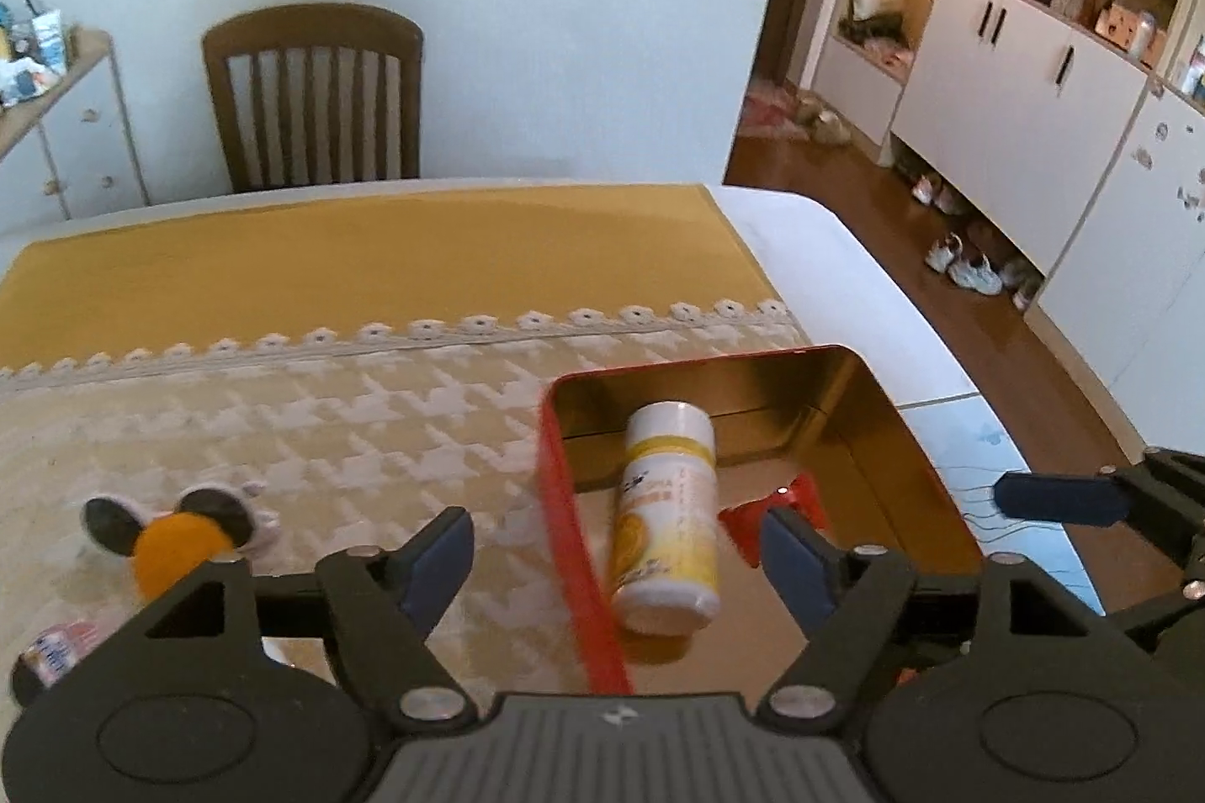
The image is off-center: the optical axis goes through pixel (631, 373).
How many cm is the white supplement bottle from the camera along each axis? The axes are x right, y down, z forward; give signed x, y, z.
(1.8, 7.6, 24.8)

